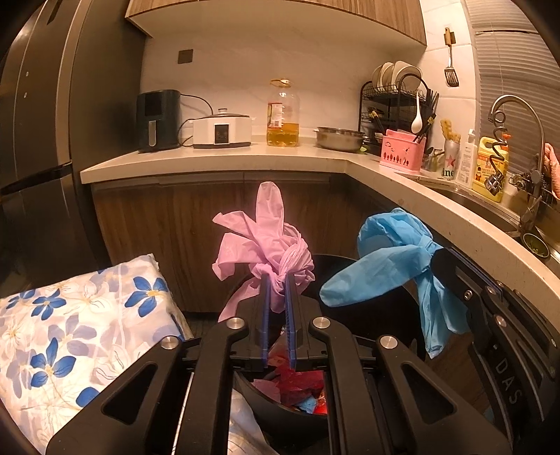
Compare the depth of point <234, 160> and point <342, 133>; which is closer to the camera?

point <234, 160>

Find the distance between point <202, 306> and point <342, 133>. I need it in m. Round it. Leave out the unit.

1.05

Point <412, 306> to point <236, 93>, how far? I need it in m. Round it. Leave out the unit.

1.21

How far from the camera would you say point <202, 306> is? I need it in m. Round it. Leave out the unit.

0.91

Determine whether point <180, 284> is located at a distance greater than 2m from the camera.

no

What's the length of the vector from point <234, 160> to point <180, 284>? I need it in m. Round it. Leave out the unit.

0.56

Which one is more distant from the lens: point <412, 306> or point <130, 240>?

point <130, 240>

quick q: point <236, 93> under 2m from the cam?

yes

